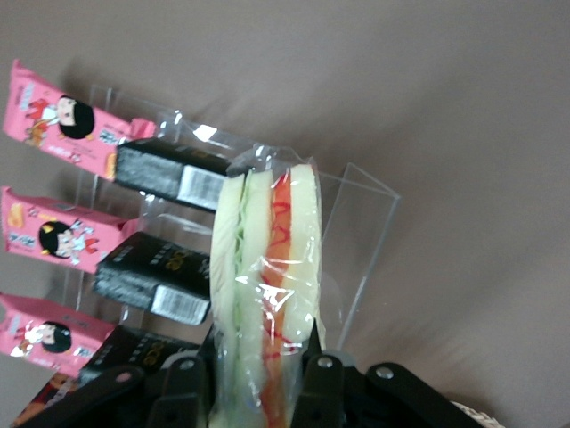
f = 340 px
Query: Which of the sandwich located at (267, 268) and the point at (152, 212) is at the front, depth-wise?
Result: the sandwich located at (267, 268)
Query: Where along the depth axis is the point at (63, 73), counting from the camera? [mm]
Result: 314 mm
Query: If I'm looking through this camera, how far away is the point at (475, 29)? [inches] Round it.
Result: 12 in
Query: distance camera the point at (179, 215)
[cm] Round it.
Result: 34 cm
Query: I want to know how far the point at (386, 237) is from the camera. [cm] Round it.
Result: 35 cm
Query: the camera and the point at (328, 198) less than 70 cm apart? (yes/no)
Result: yes
